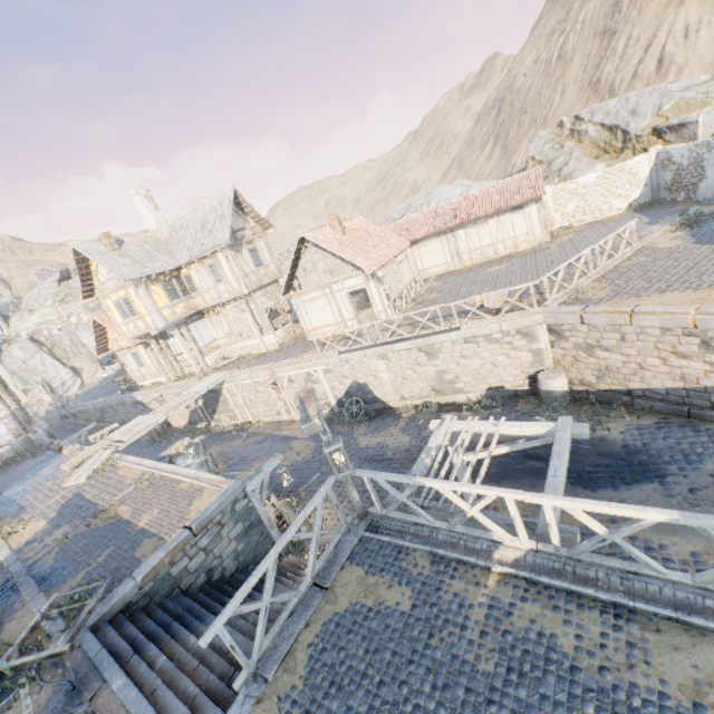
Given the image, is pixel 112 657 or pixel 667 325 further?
pixel 667 325

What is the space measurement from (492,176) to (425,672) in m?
66.2

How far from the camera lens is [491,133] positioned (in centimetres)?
6612

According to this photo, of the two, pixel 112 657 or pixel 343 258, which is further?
pixel 343 258

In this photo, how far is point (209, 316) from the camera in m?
24.9

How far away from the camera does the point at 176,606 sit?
796cm

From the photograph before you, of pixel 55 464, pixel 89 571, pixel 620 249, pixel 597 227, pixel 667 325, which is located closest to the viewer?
pixel 89 571

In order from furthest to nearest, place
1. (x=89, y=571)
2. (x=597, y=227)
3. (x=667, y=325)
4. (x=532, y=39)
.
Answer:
(x=532, y=39) > (x=597, y=227) > (x=667, y=325) > (x=89, y=571)

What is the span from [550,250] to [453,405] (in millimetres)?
12286

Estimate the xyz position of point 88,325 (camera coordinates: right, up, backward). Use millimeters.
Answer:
(-38799, 4598, -51625)

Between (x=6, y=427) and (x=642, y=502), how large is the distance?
31.0 meters

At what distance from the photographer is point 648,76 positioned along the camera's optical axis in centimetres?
3784

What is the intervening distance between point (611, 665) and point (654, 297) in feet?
36.1

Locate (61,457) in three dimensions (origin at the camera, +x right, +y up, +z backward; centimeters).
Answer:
(-1528, -523, -1848)

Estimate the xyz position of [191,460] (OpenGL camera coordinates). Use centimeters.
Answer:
(-774, -482, -1667)

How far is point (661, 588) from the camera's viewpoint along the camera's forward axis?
424 cm

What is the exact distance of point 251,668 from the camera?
4.99 meters

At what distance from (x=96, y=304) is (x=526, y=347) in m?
62.0

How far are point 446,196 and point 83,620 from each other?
1603 inches

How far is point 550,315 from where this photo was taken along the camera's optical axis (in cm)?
1280

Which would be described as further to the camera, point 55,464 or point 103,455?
point 55,464

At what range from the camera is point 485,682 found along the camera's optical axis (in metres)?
4.09

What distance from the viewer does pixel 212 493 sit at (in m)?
10.0
